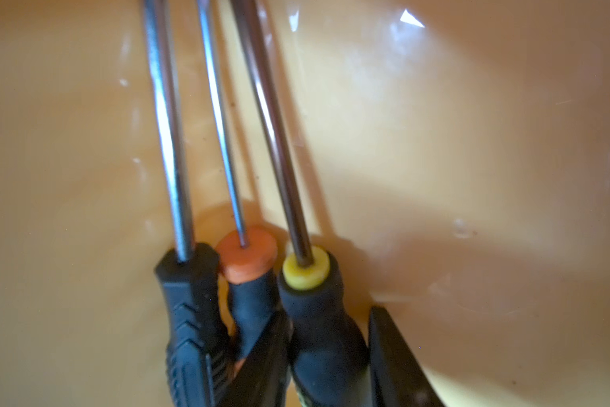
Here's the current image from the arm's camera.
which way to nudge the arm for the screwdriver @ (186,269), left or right Left.
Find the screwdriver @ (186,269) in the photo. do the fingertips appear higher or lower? Lower.
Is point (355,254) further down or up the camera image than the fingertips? Up.
